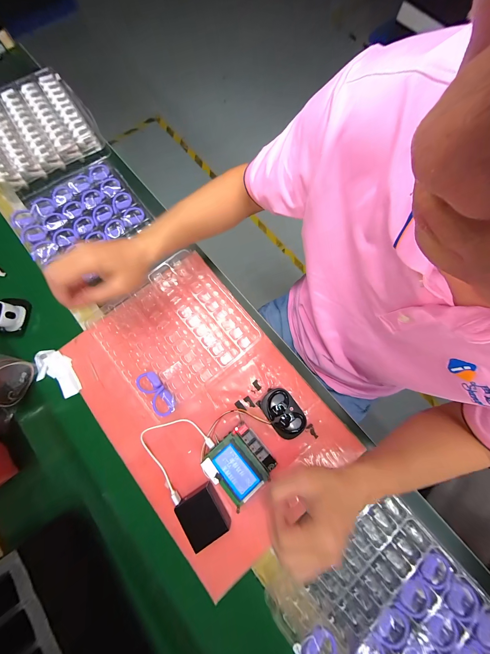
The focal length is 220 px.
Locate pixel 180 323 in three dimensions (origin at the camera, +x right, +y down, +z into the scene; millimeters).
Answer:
(-130, -8, 440)

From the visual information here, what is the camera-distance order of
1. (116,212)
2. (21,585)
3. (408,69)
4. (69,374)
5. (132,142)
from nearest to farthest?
1. (408,69)
2. (21,585)
3. (69,374)
4. (116,212)
5. (132,142)

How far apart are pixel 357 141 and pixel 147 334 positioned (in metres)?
0.416

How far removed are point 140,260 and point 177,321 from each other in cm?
13.9

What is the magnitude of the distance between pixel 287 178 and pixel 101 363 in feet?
1.519

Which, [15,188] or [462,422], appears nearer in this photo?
[462,422]

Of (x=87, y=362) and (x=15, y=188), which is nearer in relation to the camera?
(x=87, y=362)

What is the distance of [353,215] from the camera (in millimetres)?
257

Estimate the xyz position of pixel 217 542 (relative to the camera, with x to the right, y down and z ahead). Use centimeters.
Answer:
(-4.4, 34.1, 34.7)

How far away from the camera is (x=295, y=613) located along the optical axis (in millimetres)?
321

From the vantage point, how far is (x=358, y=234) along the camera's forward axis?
26.4 cm

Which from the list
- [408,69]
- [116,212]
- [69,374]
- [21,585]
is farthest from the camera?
[116,212]

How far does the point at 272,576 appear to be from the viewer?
35.5cm

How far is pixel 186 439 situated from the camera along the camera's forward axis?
39.9 cm

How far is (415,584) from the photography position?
1.050 ft

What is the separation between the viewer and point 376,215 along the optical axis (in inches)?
9.17

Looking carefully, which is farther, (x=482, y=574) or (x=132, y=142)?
(x=132, y=142)

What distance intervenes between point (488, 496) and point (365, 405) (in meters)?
0.545

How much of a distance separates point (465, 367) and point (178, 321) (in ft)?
1.417

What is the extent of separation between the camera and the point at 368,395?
0.548 meters

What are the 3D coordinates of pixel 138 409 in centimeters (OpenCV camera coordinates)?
(-20.4, 15.8, 42.0)

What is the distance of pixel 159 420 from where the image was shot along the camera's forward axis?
0.389 metres

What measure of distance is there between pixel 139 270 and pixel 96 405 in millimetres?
274
